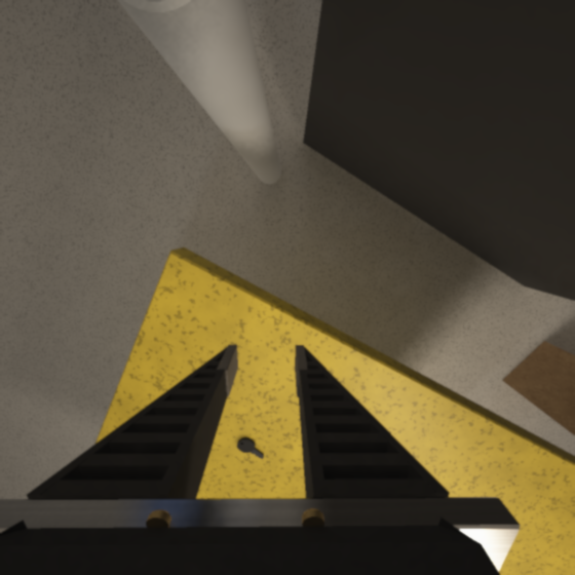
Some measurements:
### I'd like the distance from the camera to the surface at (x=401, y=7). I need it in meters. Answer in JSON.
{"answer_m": 0.227}

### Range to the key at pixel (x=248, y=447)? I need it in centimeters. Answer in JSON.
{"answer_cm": 27.0}

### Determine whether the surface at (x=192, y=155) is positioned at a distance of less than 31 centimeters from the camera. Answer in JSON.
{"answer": false}

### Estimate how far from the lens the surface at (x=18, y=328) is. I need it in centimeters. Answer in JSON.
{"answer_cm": 100.3}

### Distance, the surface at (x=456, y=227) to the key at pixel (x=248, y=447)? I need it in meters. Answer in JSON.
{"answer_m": 0.839}

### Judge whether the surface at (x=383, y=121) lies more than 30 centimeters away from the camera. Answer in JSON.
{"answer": true}

